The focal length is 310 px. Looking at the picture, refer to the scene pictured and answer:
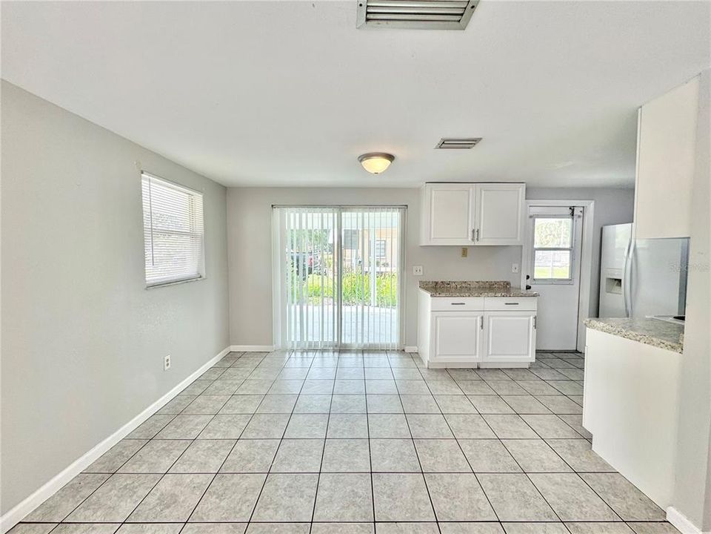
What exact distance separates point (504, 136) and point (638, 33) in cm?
109

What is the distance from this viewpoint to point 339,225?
4164mm

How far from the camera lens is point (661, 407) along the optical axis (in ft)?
5.47

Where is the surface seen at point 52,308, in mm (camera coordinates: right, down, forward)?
(-1711, 237, 1764)

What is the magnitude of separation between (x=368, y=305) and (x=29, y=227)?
3.30 meters

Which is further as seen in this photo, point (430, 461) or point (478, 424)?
point (478, 424)

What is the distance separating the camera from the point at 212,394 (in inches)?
119

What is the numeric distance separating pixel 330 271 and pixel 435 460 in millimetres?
2607

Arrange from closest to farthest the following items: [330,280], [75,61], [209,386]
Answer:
[75,61]
[209,386]
[330,280]

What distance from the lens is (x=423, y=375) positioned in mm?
3512

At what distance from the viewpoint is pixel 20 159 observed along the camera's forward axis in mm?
1597

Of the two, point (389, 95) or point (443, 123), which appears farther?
point (443, 123)

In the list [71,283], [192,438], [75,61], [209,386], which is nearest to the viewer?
[75,61]

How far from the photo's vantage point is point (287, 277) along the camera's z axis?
4258 millimetres

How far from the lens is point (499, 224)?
3.82 meters

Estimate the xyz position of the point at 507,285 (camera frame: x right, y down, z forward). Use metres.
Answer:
(2.05, 0.25, 4.20)

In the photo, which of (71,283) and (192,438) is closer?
(71,283)

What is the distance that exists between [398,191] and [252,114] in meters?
2.57

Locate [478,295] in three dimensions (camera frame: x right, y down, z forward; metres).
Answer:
(1.45, 0.33, 3.66)

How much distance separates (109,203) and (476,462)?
3061 millimetres

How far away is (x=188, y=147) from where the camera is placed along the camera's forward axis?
2.51 meters

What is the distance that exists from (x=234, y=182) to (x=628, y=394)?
4116 millimetres

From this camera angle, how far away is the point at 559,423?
8.31 feet
